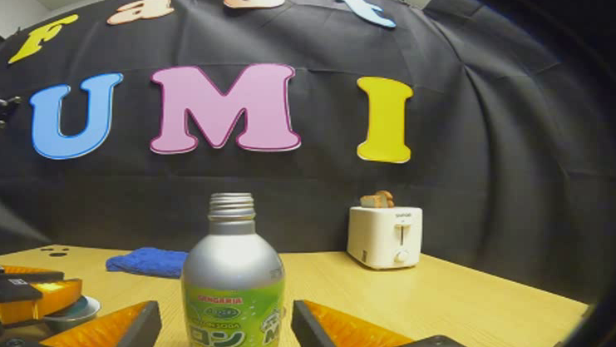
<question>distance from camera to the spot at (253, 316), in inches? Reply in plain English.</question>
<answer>The spot at (253, 316) sits 5.2 in from the camera.</answer>
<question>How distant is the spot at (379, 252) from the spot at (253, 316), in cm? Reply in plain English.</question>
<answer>Taking depth into account, the spot at (253, 316) and the spot at (379, 252) are 43.8 cm apart.</answer>
